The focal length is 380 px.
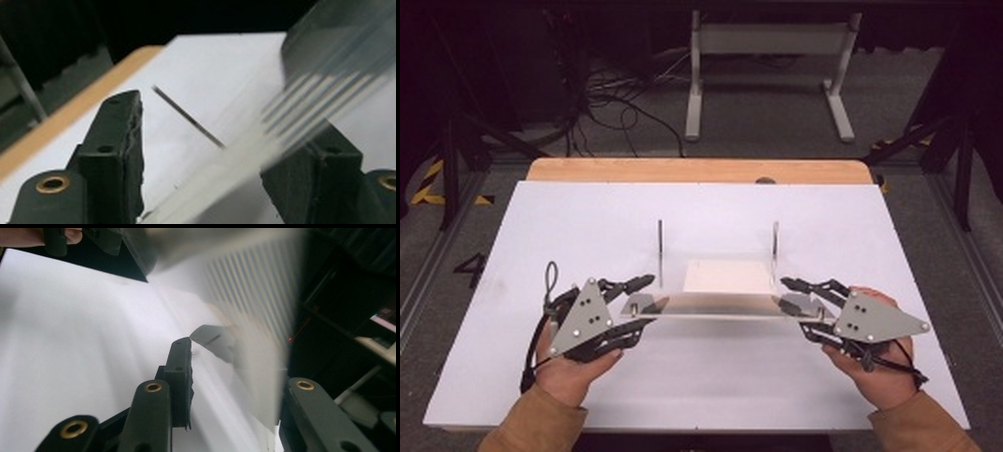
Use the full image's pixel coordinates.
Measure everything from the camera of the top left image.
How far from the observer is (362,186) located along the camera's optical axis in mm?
78

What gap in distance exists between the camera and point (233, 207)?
0.31 m

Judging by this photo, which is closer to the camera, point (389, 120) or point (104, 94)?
point (389, 120)

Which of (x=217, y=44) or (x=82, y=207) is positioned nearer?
(x=82, y=207)

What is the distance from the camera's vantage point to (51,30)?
250.1cm

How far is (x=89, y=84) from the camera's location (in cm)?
246.3

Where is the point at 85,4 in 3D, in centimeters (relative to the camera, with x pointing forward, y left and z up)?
(270.0, 79.9, 76.1)

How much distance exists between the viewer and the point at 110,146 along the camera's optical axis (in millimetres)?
83

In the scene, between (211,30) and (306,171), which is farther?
(211,30)

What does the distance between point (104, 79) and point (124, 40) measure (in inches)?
36.71

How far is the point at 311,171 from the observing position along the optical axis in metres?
0.08

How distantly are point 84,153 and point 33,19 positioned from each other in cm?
259.2

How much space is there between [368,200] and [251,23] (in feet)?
3.52

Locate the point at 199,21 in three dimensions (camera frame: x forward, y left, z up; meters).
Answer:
(1.245, -0.001, 0.290)

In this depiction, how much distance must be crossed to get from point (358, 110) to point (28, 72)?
7.848 feet

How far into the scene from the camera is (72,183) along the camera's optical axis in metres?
0.07

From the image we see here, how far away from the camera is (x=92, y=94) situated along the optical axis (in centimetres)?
62.9
